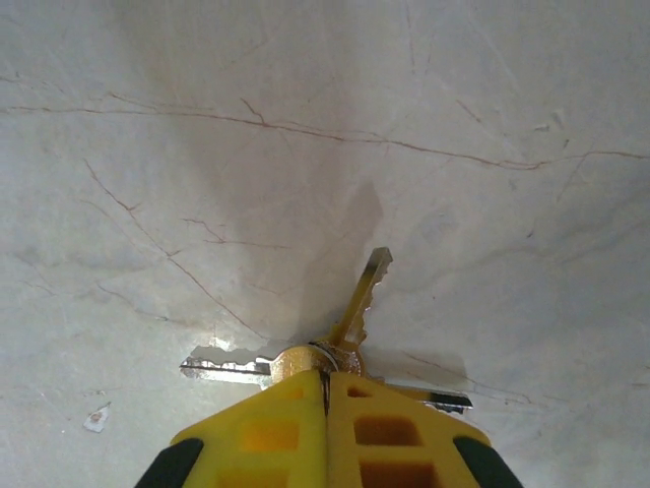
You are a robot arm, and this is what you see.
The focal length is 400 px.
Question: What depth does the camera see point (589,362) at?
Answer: 9.2 cm

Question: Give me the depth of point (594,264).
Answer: 8.7 cm

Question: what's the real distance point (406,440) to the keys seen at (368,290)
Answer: 3.4 cm

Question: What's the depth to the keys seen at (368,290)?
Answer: 9.4 cm

